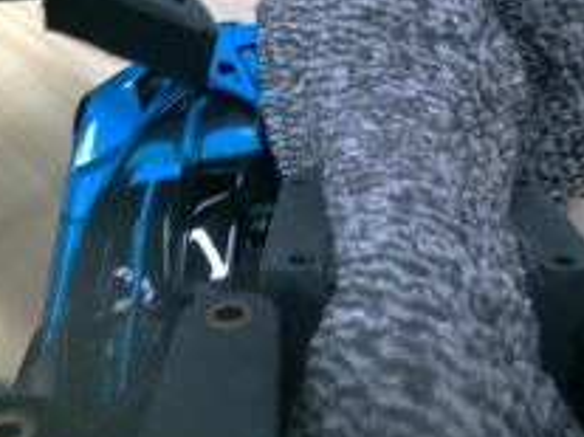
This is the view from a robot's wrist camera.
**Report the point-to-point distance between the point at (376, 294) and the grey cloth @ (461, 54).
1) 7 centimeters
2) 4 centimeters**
2

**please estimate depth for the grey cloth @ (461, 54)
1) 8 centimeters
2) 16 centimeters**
1

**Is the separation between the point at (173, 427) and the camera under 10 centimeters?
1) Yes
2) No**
1

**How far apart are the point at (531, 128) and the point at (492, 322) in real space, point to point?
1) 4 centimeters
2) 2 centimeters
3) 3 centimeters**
1

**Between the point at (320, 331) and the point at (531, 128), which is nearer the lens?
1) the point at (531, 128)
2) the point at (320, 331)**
2

